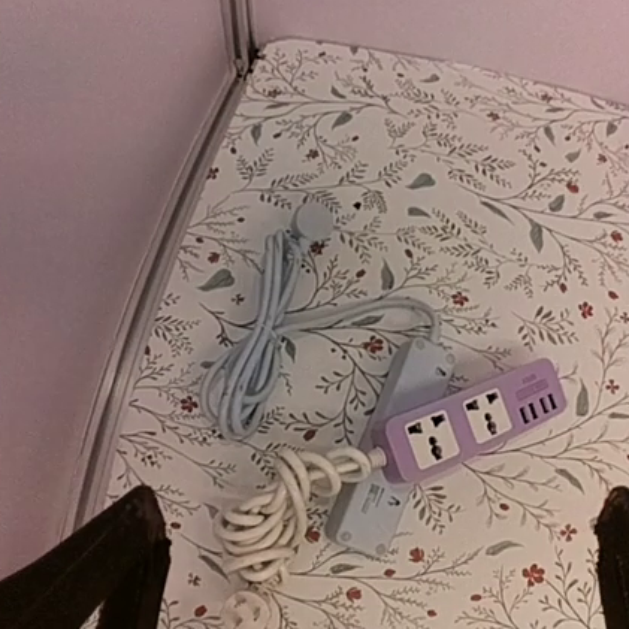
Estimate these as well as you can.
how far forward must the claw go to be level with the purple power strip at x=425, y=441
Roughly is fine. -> 19 centimeters
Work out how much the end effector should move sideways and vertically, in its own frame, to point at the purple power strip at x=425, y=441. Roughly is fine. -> right by 3 centimeters, down by 17 centimeters
